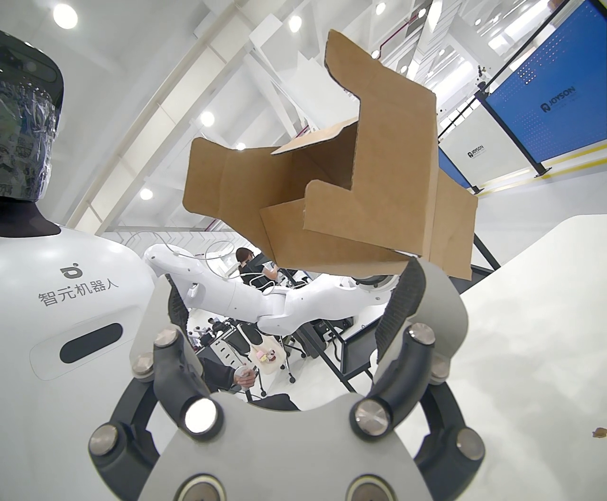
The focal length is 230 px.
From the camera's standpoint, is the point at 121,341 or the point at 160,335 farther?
the point at 121,341

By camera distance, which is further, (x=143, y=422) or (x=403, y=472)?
(x=143, y=422)

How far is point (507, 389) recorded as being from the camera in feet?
0.972

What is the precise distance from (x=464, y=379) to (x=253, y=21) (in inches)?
171.04

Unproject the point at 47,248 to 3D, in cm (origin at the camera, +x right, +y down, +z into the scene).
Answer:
(-27.6, -0.4, 24.6)

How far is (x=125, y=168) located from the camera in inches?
143.22

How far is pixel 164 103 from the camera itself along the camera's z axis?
11.065 ft

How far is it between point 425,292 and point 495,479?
317 mm

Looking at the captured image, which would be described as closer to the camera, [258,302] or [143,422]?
[143,422]

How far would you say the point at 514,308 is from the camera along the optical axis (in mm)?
397

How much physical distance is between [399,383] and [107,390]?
1.060 ft

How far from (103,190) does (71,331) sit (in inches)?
186.03

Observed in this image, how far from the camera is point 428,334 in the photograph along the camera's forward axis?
0.240 ft

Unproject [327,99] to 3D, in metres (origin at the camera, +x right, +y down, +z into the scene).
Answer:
(0.507, -2.341, 3.469)

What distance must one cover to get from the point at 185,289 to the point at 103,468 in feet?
1.475

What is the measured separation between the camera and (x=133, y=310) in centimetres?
28.8

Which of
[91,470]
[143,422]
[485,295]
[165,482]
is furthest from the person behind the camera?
[485,295]

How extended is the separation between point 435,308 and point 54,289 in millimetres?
323

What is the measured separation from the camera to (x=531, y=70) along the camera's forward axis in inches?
64.38

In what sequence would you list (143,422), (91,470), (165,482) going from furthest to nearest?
(91,470) > (143,422) > (165,482)

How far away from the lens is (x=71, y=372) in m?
0.222

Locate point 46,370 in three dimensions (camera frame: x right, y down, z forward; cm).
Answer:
(-23.0, 11.0, 20.2)

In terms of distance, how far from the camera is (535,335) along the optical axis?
1.080 feet
